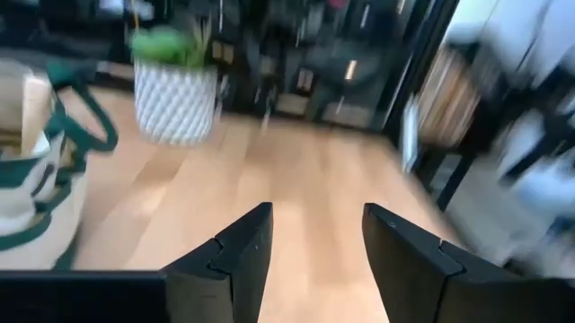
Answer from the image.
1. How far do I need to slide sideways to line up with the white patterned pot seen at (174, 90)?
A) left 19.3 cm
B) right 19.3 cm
A
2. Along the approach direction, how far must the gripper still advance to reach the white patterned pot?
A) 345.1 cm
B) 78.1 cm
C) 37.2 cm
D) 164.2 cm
C
